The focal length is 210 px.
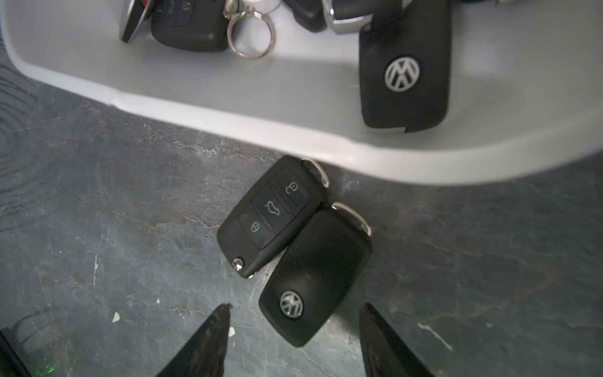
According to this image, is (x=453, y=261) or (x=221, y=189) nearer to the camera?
(x=453, y=261)

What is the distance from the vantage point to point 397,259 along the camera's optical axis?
0.099 metres

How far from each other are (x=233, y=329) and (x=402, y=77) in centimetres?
15.8

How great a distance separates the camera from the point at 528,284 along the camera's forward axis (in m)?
0.082

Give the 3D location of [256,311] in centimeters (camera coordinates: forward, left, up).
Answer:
(12.8, 2.3, -7.0)

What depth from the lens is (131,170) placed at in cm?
17.2

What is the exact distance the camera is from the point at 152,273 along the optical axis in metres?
0.162

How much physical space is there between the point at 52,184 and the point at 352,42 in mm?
308

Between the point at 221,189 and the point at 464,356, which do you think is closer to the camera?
the point at 464,356

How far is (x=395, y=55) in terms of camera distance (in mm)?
85

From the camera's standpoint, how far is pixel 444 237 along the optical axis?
0.092 metres

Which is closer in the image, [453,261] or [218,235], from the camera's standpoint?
[453,261]

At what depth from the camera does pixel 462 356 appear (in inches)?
3.58

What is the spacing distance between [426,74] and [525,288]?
8.7cm

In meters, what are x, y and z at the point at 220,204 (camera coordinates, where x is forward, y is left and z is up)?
(0.138, 0.049, -0.010)

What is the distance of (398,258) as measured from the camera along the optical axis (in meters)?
0.099

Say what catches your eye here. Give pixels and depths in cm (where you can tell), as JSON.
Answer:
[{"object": "badge-up car key", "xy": [315, 277], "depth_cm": 9.8}, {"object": "split ring", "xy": [249, 35]}, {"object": "table", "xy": [114, 228], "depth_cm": 18.0}, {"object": "buttons-up car key", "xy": [273, 215], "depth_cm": 10.5}, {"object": "storage box", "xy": [228, 127]}]

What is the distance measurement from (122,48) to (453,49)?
20.6cm
